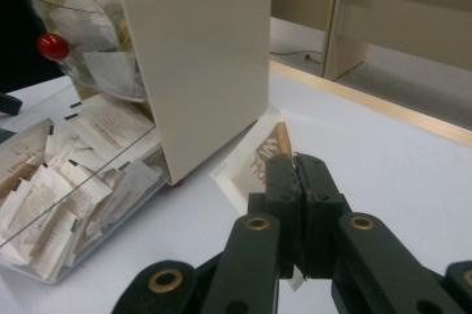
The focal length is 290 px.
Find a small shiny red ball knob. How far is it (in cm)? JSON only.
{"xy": [53, 46], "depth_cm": 19.0}
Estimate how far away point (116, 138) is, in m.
0.226
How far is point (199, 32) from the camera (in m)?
0.213
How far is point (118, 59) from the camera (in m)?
0.185
